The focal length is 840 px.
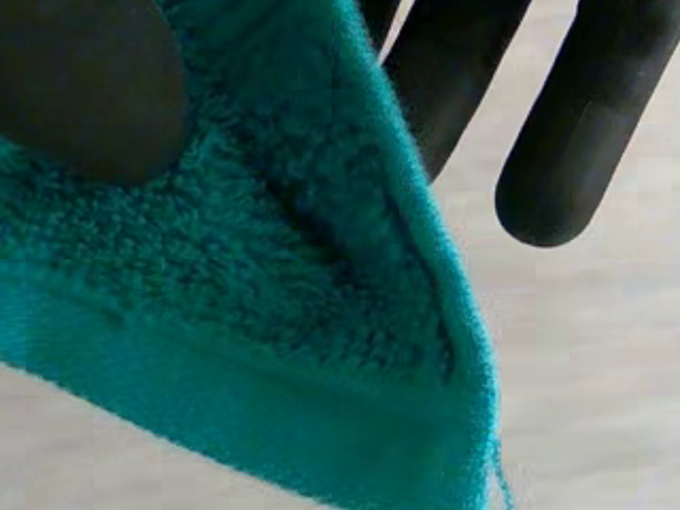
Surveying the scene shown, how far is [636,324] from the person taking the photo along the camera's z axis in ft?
1.991

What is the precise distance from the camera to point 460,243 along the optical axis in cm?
57.5

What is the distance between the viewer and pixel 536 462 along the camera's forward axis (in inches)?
23.83

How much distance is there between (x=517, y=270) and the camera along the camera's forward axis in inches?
23.01

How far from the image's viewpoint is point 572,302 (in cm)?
59.5

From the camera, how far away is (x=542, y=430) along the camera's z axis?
60.3 cm

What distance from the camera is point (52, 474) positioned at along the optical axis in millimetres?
544
